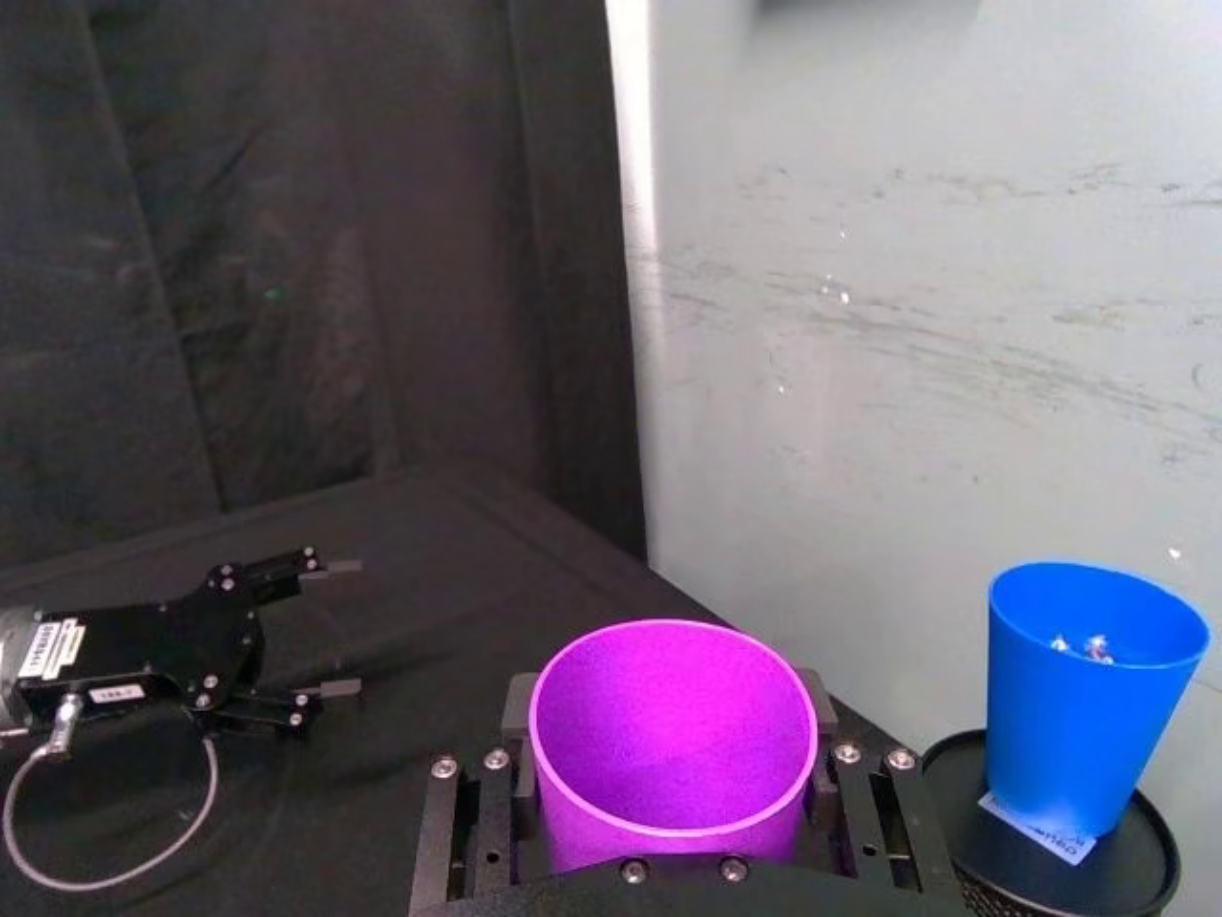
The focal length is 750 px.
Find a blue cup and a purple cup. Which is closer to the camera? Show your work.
Blue cup: pixel (1093, 682), depth ≈ 22.8 cm
Purple cup: pixel (673, 726), depth ≈ 16.4 cm
Compare the depths: 16.4 < 22.8
Closer to the camera: purple cup
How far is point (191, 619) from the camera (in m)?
0.371
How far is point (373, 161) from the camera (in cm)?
75.1
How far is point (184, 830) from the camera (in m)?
0.399
